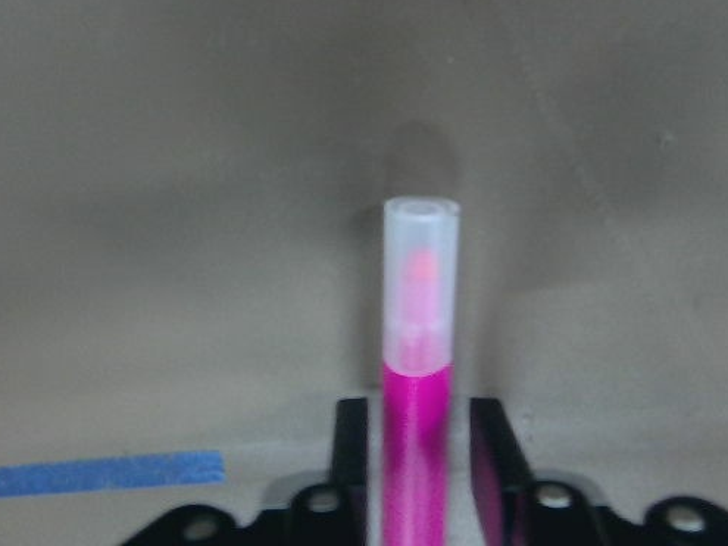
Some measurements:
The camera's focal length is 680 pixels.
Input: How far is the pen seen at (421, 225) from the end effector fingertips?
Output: About 2.1 inches.
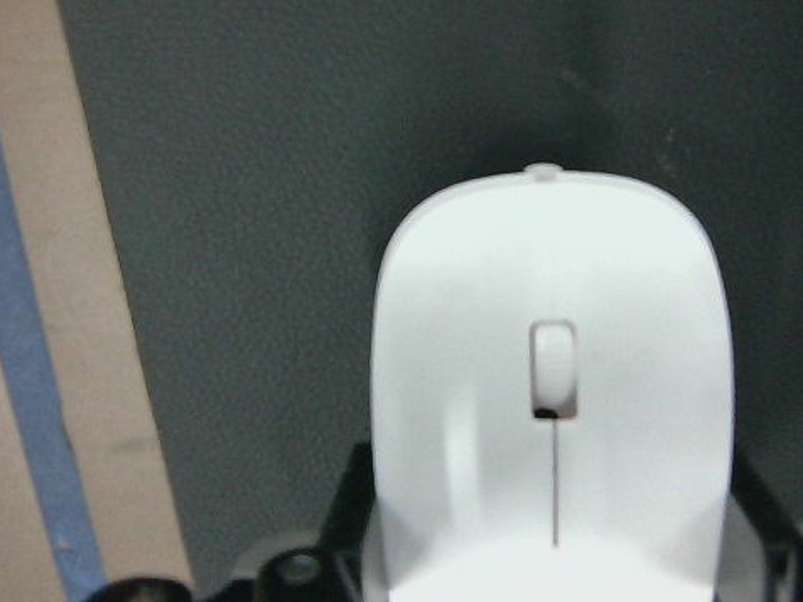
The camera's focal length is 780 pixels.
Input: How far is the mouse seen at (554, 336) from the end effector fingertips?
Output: About 2.0 inches.
